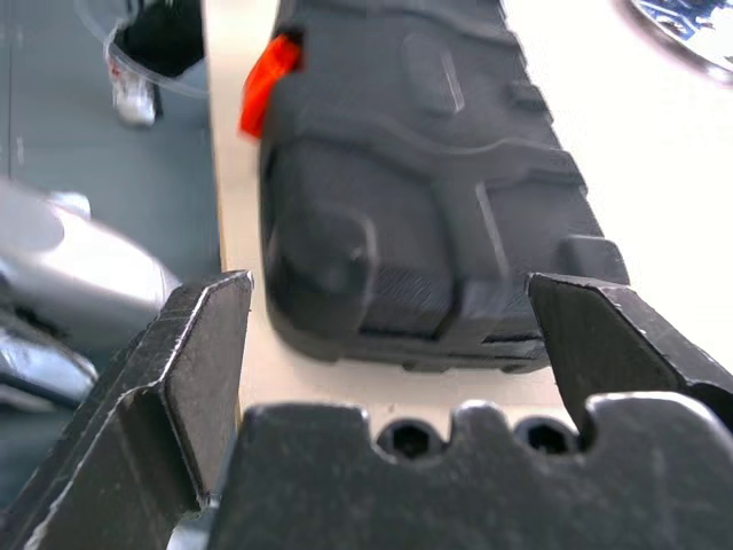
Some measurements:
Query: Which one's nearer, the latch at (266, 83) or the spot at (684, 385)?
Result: the spot at (684, 385)
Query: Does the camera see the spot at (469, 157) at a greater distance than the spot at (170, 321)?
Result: yes
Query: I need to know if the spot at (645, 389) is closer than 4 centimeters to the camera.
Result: no
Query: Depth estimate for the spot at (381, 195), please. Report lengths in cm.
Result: 18.3 centimeters
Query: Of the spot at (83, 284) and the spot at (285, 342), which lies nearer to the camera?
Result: the spot at (285, 342)
